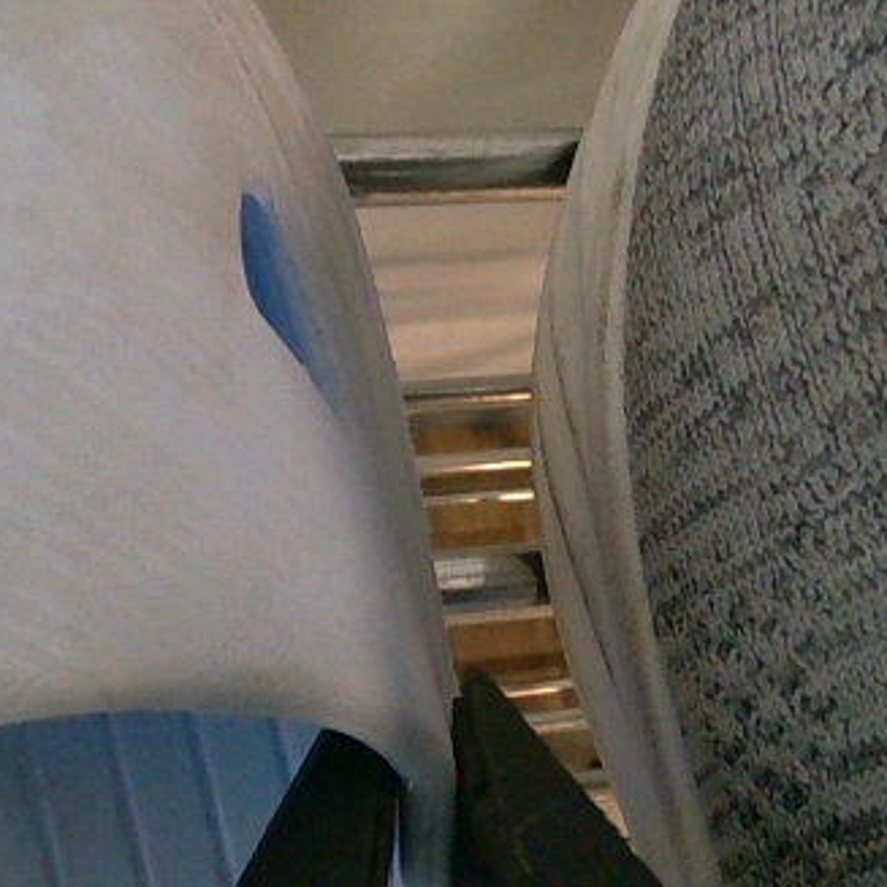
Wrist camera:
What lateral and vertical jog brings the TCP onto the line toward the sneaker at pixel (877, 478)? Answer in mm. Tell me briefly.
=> 39 millimeters to the right and 22 millimeters up, roughly.
